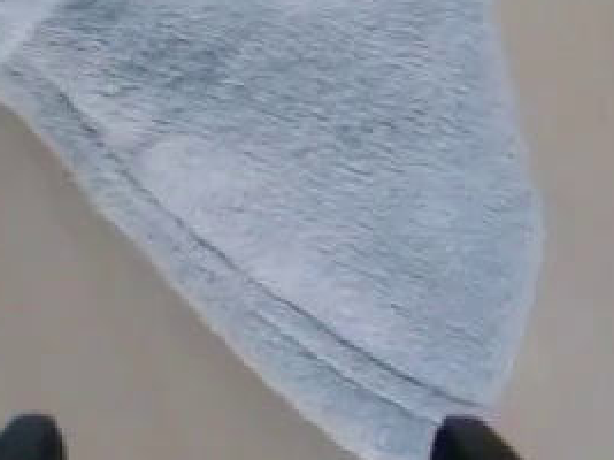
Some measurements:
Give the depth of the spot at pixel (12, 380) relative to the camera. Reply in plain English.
The spot at pixel (12, 380) lies at roughly 29.2 cm from the camera.
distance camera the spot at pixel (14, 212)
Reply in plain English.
The image puts the spot at pixel (14, 212) at a depth of 30.1 cm.
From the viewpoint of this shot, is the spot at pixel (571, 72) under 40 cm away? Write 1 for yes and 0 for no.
1
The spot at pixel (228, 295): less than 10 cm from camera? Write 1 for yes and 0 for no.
0
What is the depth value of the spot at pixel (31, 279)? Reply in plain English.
The z-distance from the camera to the spot at pixel (31, 279) is 29.7 cm.
